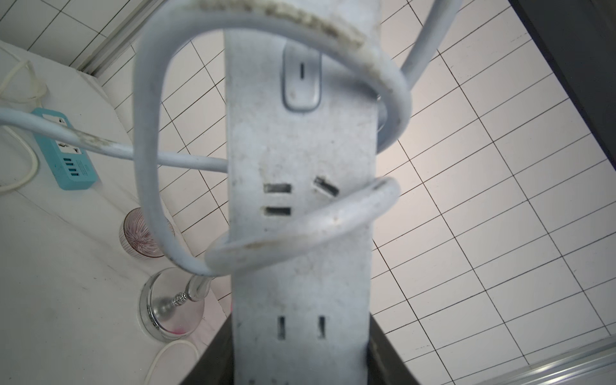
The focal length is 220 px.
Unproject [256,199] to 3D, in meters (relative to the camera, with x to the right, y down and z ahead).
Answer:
(-0.013, 0.002, 0.067)

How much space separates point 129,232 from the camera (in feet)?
1.48

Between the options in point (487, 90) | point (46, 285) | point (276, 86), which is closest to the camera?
point (276, 86)

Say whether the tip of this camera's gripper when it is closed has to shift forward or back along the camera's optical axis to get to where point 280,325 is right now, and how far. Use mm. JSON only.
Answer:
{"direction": "back", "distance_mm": 24}

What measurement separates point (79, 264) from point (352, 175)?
52.4 centimetres

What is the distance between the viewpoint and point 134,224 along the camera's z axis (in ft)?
1.54

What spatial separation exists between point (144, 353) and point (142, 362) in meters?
0.01

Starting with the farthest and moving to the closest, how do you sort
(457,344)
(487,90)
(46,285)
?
(457,344)
(487,90)
(46,285)

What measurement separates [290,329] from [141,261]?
53.9 centimetres

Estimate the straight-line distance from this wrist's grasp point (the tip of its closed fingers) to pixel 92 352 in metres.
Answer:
0.45

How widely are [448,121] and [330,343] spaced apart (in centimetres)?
54.4

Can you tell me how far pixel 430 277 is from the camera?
0.50 metres

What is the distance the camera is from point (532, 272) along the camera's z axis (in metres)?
0.45

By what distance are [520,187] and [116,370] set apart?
0.82 metres

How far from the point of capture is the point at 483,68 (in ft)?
1.48

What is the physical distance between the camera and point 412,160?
1.611 feet

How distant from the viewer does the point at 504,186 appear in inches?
17.99

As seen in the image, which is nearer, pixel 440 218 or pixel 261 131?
pixel 261 131

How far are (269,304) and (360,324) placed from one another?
3.1cm

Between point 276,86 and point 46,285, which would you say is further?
point 46,285

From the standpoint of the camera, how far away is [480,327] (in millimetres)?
477

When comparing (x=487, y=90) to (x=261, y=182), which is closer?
(x=261, y=182)

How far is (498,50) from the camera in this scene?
44.3 centimetres

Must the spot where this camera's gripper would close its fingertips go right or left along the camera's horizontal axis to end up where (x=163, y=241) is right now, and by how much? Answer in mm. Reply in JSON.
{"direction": "left", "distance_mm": 51}

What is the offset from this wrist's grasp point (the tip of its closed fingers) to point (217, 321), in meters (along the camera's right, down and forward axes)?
(-0.216, 0.266, 0.472)

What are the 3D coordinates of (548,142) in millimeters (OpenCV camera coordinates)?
(505, -93, 436)

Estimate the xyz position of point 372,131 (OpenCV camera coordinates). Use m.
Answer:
(0.022, -0.017, 0.065)
